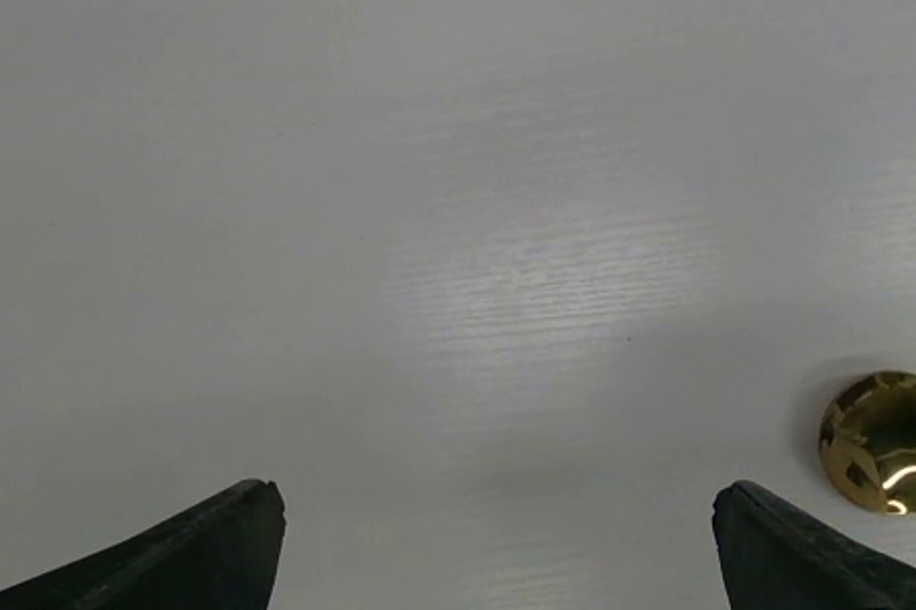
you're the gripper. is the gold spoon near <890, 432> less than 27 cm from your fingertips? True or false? true
